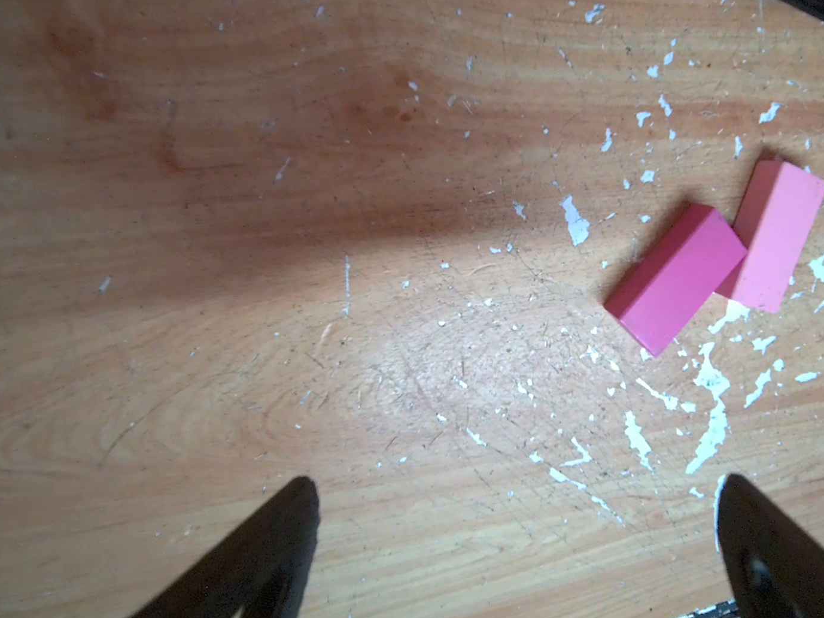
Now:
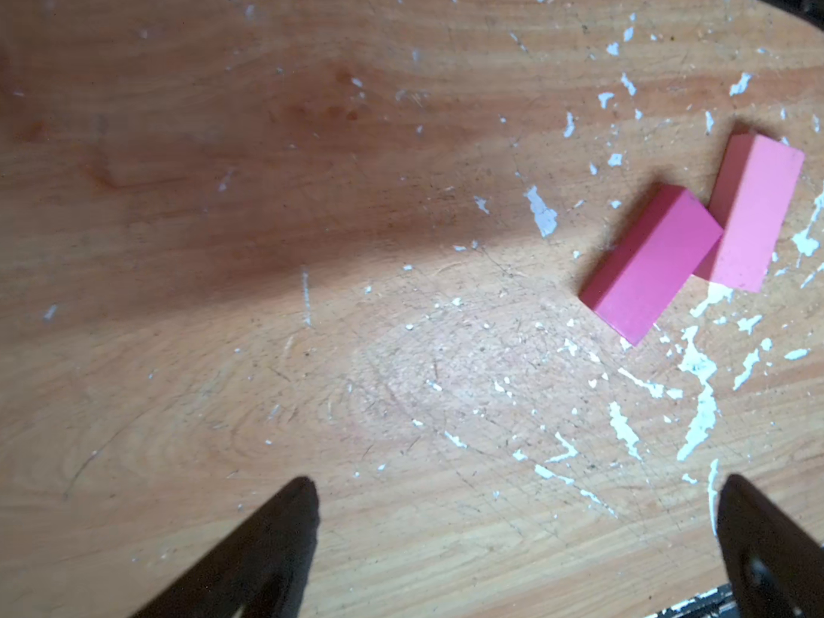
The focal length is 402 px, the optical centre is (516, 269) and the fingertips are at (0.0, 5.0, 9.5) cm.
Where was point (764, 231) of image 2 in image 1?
[784, 255]
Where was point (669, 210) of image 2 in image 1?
[697, 228]
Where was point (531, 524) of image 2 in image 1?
[541, 527]
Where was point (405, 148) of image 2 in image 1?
[452, 151]
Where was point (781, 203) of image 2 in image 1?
[801, 229]
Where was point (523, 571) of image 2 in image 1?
[531, 573]
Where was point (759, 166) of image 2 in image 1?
[783, 191]
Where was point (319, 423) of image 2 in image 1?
[347, 411]
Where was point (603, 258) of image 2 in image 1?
[629, 269]
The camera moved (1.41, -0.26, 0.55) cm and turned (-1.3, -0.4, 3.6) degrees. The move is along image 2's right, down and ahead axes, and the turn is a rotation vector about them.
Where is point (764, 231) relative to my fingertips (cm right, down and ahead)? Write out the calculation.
Match in image 1: (784, 255)
Lens distortion: small
Without the rotation = (784, 255) rotated by (1.3, 0.4, -3.6) degrees = (787, 229)
Disparity in x = 787 − 764 = 23 px
Pixels from centre = 787 − 516 = 271 px
Depth = (focal length × move right − pixels from centre × move ahead) / disparity = (402 × 1.41 − 271 × 0.55) / 23 = (566.82 − 149.05) / 23 = 417.77 / 23 = 18.2 cm
Right of the camera = (x − centre x) × depth / focal length = (764 − 516) × 18.2 / 402 = 11.2 cm
Down from the camera = (y − centre y) × depth / focal length = (231 − 269) × 18.2 / 402 = -1.7 cm
Offset = (right, down, depth) − fingertips = (11.2, -1.7, 18.2) − (0.0, 5.0, 9.5) = (11.2, -6.7, 8.7) cm
Between the fingers? no
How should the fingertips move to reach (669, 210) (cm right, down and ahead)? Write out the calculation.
Match in image 1: (697, 228)
Lens distortion: small
Without the rotation = (697, 228) rotated by (1.3, 0.4, -3.6) degrees = (698, 207)
Disparity in x = 698 − 669 = 29 px
Pixels from centre = 698 − 516 = 182 px
Depth = (focal length × move right − pixels from centre × move ahead) / disparity = (402 × 1.41 − 182 × 0.55) / 29 = (566.82 − 100.1) / 29 = 466.72 / 29 = 16.1 cm
Right of the camera ≈ 6.1 cm
Down from the camera ≈ -2.2 cm
Offset = (right, down, depth) − fingertips = (6.1, -2.2, 16.1) − (0.0, 5.0, 9.5) = (6.1, -7.2, 6.6) cm
Between the fingers? no
